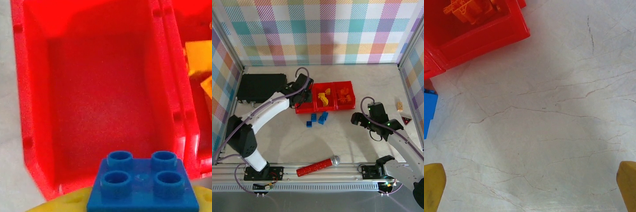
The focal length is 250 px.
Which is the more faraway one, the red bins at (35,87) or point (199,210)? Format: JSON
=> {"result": "red bins at (35,87)"}
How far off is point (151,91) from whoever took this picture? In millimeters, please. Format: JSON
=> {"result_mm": 251}
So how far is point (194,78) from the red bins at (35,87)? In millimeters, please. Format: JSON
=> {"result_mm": 158}
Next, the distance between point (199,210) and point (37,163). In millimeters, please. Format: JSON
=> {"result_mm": 143}
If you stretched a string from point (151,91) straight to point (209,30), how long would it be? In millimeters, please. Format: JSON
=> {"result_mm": 108}
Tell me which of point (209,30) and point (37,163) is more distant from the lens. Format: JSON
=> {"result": "point (209,30)"}
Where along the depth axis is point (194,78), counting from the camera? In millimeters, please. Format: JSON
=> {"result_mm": 258}
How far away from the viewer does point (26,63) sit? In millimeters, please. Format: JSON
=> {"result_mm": 201}
